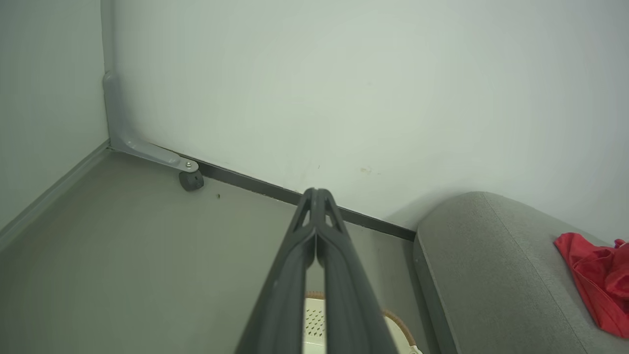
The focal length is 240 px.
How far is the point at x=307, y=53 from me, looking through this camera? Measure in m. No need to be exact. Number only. 0.50
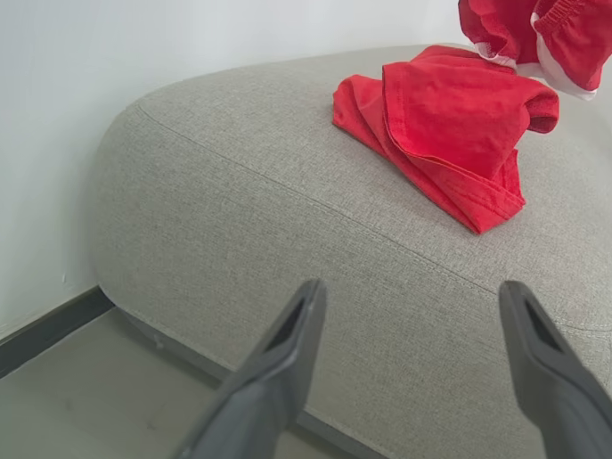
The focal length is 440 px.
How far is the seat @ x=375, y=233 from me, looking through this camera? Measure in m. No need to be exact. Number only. 0.37
